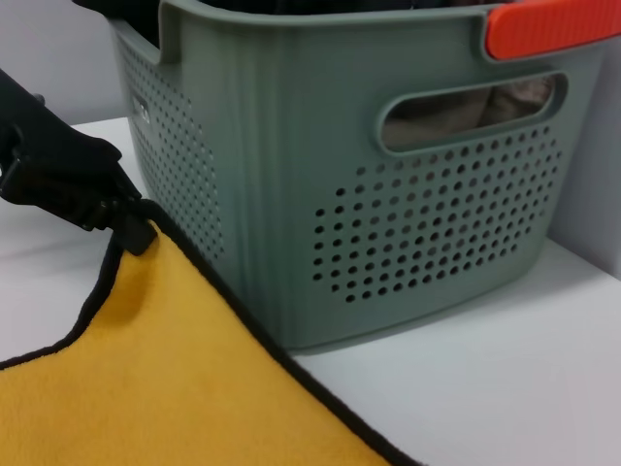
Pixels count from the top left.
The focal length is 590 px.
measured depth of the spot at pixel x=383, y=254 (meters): 0.36
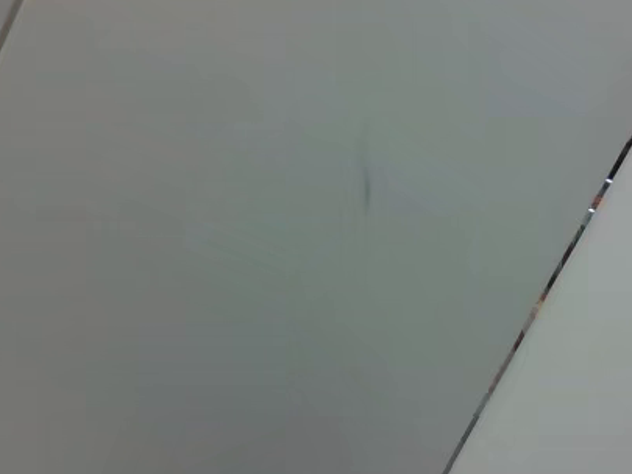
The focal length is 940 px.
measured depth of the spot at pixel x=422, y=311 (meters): 0.66
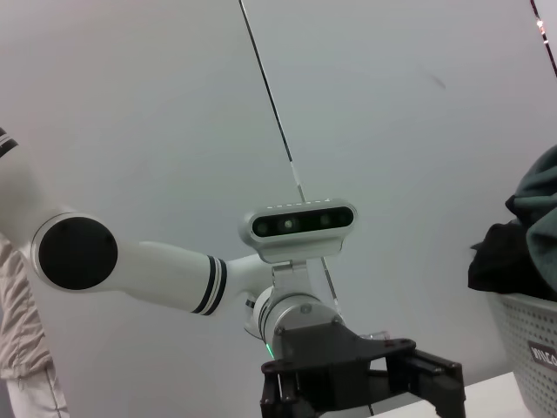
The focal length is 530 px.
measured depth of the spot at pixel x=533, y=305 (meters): 0.44
